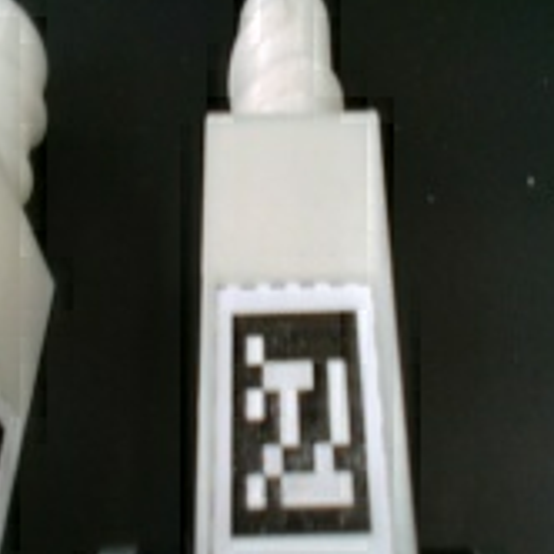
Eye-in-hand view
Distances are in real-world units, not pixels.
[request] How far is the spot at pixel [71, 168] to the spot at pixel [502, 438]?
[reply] 0.102 meters
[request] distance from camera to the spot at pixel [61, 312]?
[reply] 0.115 meters
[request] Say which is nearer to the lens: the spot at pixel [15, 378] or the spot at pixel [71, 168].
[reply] the spot at pixel [15, 378]
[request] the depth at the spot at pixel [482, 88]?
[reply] 0.134 meters
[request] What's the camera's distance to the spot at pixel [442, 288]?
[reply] 0.118 meters
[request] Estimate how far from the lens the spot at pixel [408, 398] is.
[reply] 0.110 meters
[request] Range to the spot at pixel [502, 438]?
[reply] 0.108 meters
